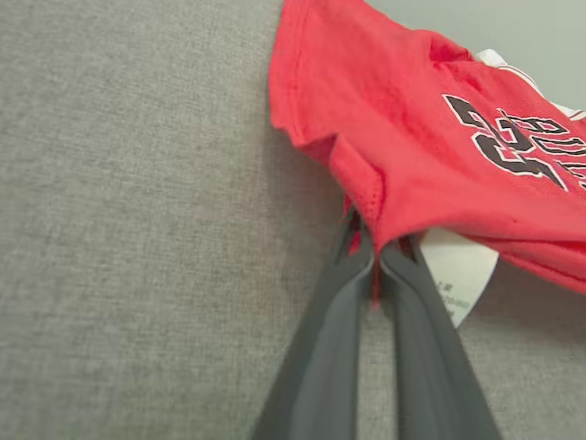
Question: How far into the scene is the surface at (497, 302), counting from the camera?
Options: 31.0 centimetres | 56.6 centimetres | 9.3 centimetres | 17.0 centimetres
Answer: 17.0 centimetres

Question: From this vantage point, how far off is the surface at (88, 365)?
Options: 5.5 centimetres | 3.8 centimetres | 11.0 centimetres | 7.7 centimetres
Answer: 11.0 centimetres

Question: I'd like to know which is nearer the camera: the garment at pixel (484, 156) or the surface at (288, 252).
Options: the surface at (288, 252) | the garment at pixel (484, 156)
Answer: the surface at (288, 252)

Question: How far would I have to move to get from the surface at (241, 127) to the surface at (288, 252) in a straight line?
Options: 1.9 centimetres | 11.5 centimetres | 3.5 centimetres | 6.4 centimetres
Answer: 6.4 centimetres

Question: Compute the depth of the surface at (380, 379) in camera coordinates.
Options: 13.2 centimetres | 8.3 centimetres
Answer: 13.2 centimetres

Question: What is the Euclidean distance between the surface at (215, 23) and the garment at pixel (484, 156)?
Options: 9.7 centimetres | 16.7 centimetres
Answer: 16.7 centimetres

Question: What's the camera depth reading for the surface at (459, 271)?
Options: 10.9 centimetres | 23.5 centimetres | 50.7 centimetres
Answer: 10.9 centimetres

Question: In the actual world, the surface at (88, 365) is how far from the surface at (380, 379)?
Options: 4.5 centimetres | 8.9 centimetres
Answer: 8.9 centimetres

